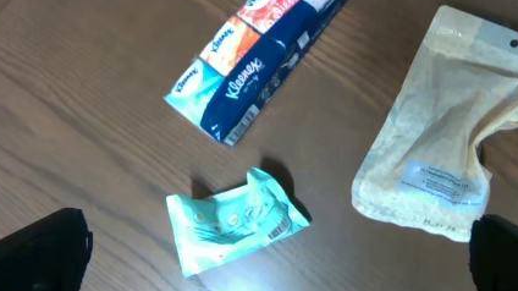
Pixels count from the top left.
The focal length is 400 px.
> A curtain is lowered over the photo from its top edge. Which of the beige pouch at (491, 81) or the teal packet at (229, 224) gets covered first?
the beige pouch
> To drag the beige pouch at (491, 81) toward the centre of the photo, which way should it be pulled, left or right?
left
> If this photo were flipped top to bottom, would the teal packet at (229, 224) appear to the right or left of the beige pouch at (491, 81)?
left
